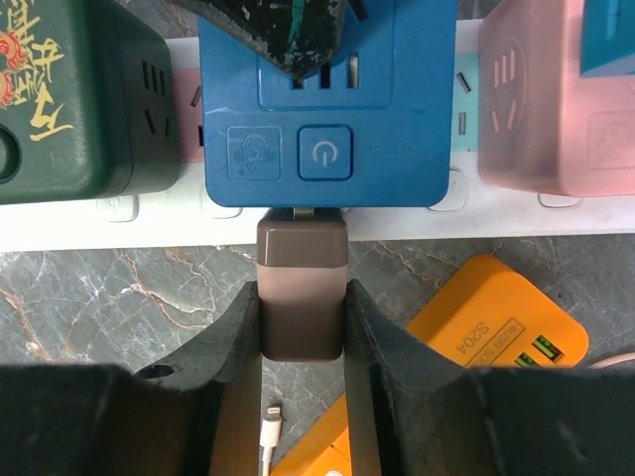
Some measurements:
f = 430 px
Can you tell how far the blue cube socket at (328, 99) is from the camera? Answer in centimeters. 10.0 centimeters
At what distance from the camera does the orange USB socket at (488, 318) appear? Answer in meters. 0.165 meters
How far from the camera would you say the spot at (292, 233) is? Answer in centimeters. 12.6 centimeters
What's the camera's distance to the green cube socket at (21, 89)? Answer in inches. 4.0 inches
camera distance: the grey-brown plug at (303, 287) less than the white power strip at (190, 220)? yes
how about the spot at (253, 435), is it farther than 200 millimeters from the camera no
